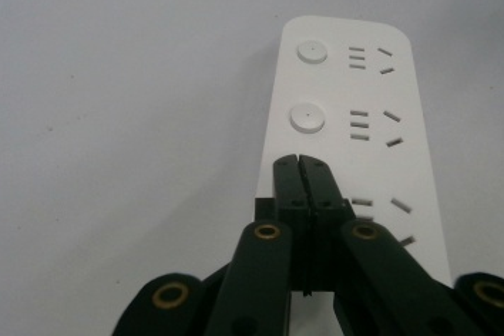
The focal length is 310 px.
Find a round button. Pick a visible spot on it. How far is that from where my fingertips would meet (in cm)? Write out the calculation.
Where the fingertips would meet: pixel (292, 185), depth ≈ 11.4 cm
Round button: pixel (306, 117), depth ≈ 12.8 cm
Ahead = object depth - fingertip depth = 12.8 - 11.4 = 1.4 cm
Right of the fingertips ≈ 0.7 cm
Down from the fingertips ≈ -2.7 cm
Total distance = √(ahead² + right² + down²) = √(1.4² + 0.7² + (-2.7)²) = 3.1 cm
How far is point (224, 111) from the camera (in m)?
0.17
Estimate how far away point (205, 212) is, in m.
0.14
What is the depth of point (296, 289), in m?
0.08
